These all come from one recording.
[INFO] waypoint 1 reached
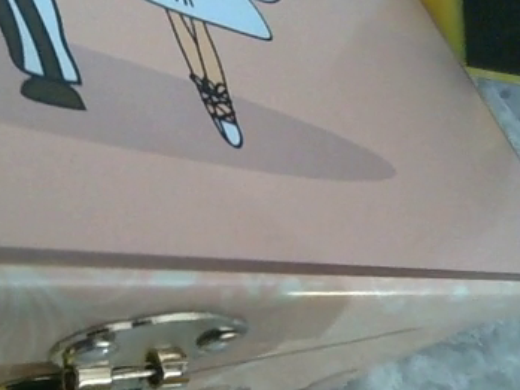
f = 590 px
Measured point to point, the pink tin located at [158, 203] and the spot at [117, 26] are 3cm apart.
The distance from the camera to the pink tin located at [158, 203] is 6cm.
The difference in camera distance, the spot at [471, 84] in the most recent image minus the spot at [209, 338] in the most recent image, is 10cm.
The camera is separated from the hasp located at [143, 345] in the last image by 7cm.
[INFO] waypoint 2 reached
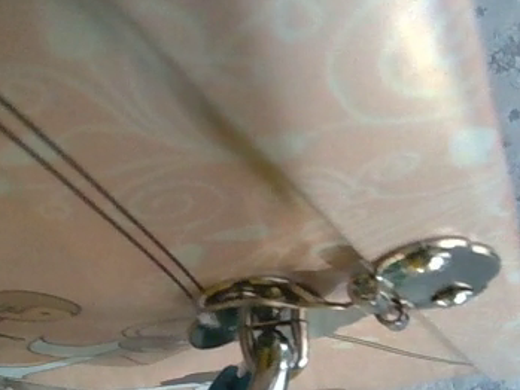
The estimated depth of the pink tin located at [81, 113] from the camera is 5cm.
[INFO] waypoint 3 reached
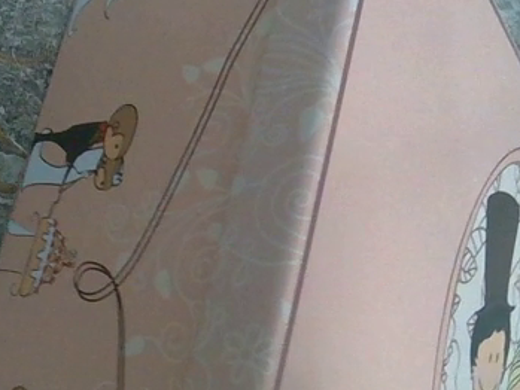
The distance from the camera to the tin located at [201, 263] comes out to 10cm.
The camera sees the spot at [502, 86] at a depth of 15cm.
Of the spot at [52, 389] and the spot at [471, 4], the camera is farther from the spot at [471, 4].
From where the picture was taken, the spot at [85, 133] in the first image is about 6cm away.
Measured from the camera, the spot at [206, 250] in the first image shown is 6cm away.
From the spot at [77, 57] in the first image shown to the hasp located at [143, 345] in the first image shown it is 3cm.
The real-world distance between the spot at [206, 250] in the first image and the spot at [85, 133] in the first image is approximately 2cm.
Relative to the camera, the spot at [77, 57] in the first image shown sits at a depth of 7cm.
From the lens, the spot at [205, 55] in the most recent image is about 12cm away.
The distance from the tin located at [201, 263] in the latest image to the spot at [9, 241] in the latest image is 6cm.
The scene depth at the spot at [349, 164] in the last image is 10cm.
